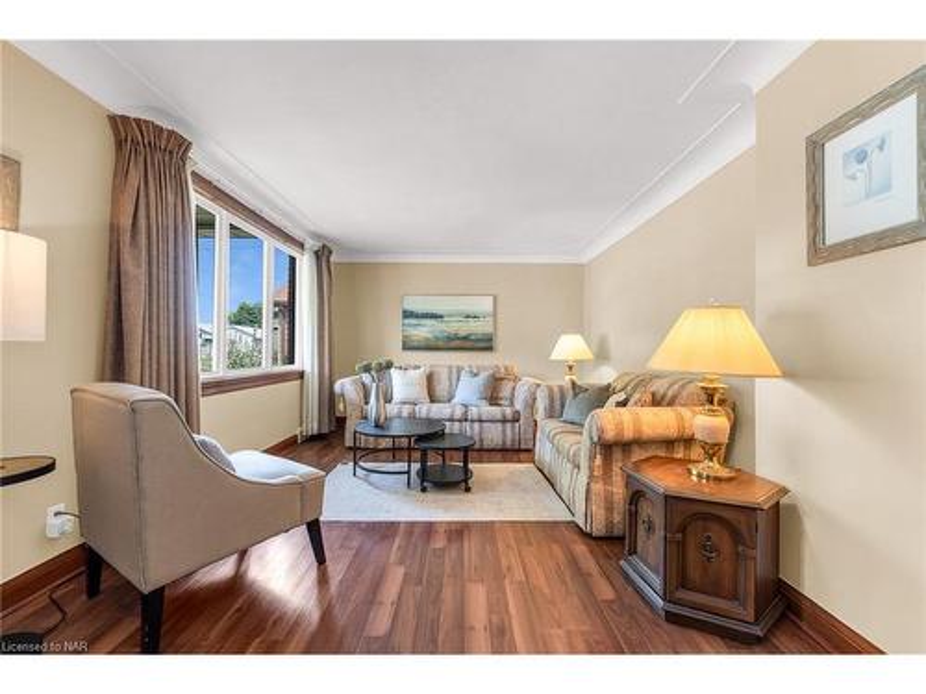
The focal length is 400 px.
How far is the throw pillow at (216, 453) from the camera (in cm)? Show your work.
Edges: (197, 434), (235, 472)
True span ~ 22.2 cm
Span in the image = sqrt((235 - 197)**2 + (472 - 434)**2) = 54 px
Depth = focal length * true span / span in the image = 400 * 22.2 / 54 = 164.4 cm
